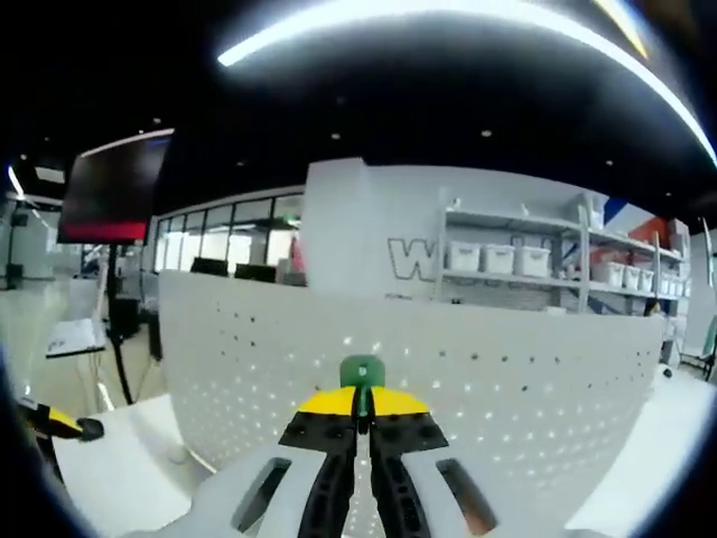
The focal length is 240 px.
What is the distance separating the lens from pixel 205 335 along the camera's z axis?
0.799 ft

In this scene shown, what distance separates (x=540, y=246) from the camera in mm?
2125

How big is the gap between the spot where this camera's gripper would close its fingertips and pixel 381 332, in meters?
0.054

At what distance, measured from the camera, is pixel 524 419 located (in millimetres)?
141

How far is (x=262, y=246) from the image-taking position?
3.882 m

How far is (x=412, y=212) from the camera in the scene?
103.39 inches

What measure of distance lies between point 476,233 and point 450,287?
659mm

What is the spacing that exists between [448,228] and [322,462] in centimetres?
259.7

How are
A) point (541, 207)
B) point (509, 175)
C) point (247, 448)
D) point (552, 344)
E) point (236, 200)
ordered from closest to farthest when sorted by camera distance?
point (552, 344) < point (247, 448) < point (541, 207) < point (509, 175) < point (236, 200)

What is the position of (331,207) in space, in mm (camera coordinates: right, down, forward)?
(-381, -838, 2788)

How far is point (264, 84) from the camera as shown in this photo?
1463 mm

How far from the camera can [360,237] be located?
2684mm

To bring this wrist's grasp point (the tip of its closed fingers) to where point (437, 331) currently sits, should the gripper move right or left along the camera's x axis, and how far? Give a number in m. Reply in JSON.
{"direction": "right", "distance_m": 0.045}

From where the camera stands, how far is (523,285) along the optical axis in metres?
2.026

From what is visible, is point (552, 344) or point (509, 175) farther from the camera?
point (509, 175)

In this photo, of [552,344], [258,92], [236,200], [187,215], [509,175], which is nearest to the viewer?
[552,344]

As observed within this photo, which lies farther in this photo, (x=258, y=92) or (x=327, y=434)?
(x=258, y=92)

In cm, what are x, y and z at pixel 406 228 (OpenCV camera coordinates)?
(49.7, -55.7, 264.2)

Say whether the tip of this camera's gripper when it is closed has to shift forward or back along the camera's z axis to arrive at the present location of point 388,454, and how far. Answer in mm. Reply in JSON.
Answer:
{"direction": "back", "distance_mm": 72}

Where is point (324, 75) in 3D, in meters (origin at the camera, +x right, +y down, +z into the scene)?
(-0.315, -1.660, 1.417)

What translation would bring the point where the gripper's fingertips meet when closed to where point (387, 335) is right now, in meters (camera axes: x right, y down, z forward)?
(0.008, -0.010, 0.052)

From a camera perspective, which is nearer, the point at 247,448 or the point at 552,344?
the point at 552,344

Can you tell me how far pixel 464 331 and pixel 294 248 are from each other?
2753 millimetres

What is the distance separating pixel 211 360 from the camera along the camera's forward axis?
0.790 ft

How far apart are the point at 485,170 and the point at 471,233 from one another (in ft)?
2.797

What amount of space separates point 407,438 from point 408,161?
304.6cm

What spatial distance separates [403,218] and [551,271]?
1.869 meters
